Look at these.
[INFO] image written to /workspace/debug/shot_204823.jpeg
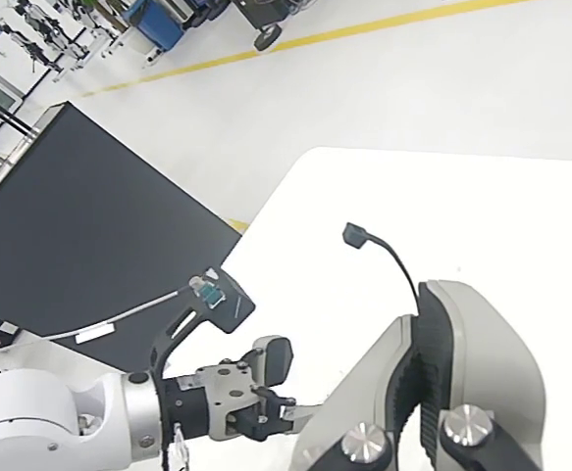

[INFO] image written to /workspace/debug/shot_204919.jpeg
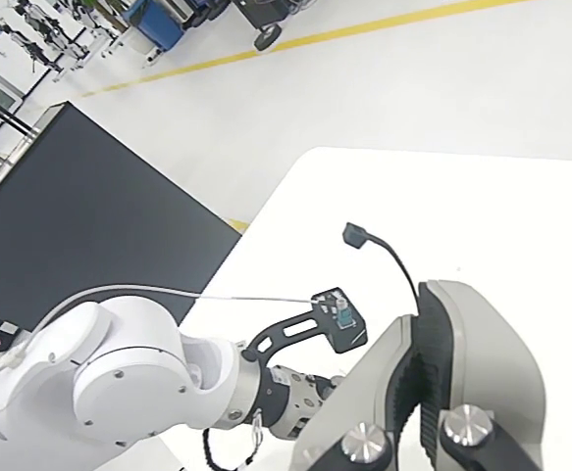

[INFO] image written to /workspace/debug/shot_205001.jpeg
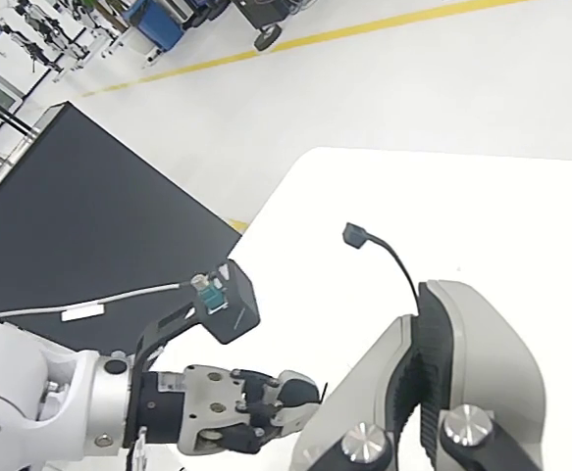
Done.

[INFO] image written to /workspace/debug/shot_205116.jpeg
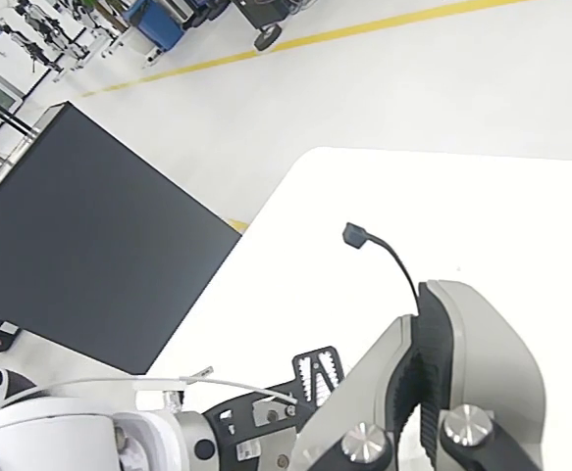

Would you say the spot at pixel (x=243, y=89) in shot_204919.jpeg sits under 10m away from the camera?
Yes.
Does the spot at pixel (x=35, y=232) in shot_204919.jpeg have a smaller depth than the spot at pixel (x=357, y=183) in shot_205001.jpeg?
No.
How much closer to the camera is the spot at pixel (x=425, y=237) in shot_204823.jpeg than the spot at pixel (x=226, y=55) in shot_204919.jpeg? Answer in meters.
4.5m.
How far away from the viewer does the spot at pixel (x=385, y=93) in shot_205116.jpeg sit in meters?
2.6m.
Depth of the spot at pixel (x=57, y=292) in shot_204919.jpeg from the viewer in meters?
1.9m.
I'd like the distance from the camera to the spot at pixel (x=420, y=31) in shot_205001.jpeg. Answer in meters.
2.8m.
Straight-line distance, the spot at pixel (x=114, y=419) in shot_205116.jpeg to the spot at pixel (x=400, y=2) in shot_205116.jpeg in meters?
3.4m.
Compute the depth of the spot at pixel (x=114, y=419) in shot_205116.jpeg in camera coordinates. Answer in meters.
0.3m.
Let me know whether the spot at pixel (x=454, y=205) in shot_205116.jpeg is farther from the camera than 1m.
No.
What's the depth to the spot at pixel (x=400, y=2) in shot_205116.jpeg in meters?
3.2m.
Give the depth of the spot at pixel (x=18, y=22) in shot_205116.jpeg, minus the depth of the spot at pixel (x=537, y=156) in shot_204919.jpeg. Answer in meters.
5.6m.
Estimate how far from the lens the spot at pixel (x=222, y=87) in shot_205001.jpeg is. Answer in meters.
4.7m.
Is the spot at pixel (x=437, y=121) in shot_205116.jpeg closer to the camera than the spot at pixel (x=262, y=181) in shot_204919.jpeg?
Yes.
